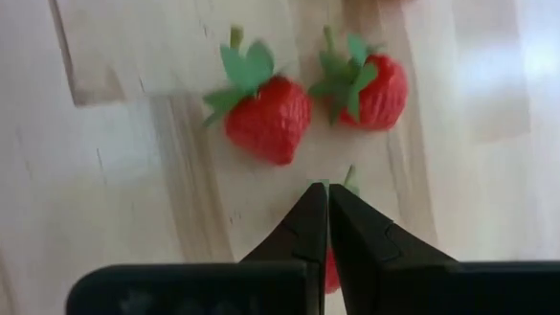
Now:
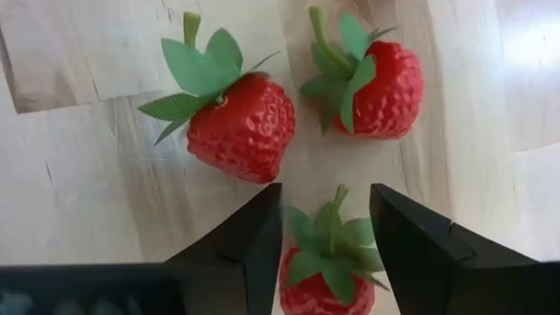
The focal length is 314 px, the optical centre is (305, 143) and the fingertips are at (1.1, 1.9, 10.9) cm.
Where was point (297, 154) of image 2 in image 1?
[306, 144]
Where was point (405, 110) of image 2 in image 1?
[395, 106]
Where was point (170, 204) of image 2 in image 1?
[201, 186]
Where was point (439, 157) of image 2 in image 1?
[417, 148]
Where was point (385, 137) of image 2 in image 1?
[379, 128]
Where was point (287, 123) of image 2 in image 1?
[307, 114]
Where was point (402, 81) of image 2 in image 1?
[393, 83]
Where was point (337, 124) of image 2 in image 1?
[343, 117]
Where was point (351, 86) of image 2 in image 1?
[356, 86]
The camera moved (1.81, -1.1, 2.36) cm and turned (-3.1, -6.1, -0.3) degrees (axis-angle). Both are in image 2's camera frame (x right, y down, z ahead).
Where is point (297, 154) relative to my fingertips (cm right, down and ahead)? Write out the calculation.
Match in image 1: (306, 144)
Lens distortion: small
Corrected for the turn = (306, 144) rotated by (3.1, 6.1, 0.3) degrees = (340, 127)
Parallax in x = 340 − 297 = 43 px
Pixels from centre = 340 − 305 = 35 px
Depth = (focal length × move right − pixels from centre × move ahead) / parallax = (314 × 1.81 − 35 × 2.36) / 43 = (568.34 − 82.6) / 43 = 485.74 / 43 = 11.3 cm
Right of the camera = (x − centre x) × depth / focal length = (297 − 305) × 11.3 / 314 = -0.3 cm
Down from the camera = (y − centre y) × depth / focal length = (154 − 143) × 11.3 / 314 = 0.4 cm
Offset = (right, down, depth) − fingertips = (-0.3, 0.4, 11.3) − (1.1, 1.9, 10.9) = (-1.4, -1.5, 0.4) cm
Between the fingers? maybe
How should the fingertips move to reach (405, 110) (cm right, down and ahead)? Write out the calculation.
Match in image 1: (395, 106)
Lens distortion: small
Corrected for the turn = (395, 106) rotated by (3.1, 6.1, 0.3) degrees = (434, 87)
Parallax in x = 434 − 405 = 29 px
Pixels from centre = 434 − 305 = 129 px
Depth = (focal length × move right − pixels from centre × move ahead) / parallax = (314 × 1.81 − 129 × 2.36) / 29 = (568.34 − 304.44) / 29 = 263.9 / 29 = 9.1 cm
Right of the camera = (x − centre x) × depth / focal length = (405 − 305) × 9.1 / 314 = 2.9 cm
Down from the camera = (y − centre y) × depth / focal length = (110 − 143) × 9.1 / 314 = -1.0 cm
Offset = (right, down, depth) − fingertips = (2.9, -1.0, 9.1) − (1.1, 1.9, 10.9) = (1.8, -2.9, -1.8) cm
Between the fingers? no
